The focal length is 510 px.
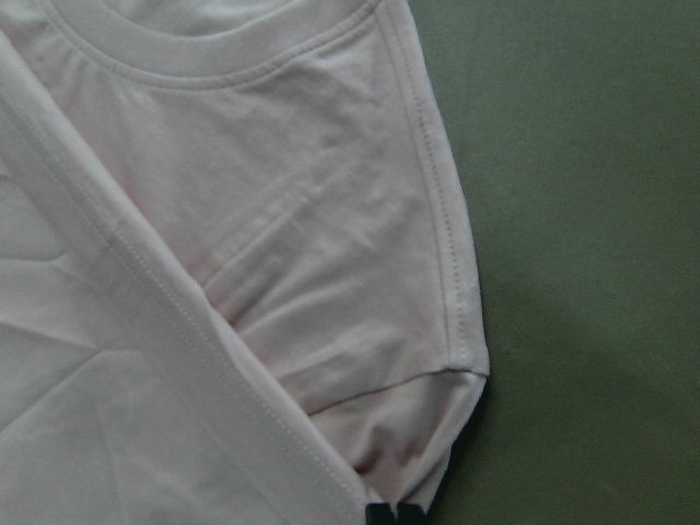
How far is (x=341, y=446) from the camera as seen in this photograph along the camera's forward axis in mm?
161

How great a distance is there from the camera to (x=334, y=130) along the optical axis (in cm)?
17.5

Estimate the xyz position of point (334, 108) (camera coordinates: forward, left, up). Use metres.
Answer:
(0.176, 0.006, 0.053)

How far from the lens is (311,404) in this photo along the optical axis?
0.543 feet

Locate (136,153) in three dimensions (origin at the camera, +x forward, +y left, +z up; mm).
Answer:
(186, 79, 39)

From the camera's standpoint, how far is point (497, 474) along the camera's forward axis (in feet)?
0.512

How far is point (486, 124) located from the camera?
16.8 cm

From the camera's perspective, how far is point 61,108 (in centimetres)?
19.3

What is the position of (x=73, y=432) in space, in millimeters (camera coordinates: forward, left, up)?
(176, 97, -60)

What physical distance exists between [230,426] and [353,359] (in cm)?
4.6

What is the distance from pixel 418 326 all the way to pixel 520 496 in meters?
0.060

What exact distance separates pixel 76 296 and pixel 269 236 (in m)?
0.075

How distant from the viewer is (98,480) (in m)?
0.173

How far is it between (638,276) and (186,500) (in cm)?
16.2

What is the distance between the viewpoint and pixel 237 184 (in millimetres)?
178

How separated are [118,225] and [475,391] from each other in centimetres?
13.2

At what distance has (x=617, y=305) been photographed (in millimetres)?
156

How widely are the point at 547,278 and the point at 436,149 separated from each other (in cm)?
5.5
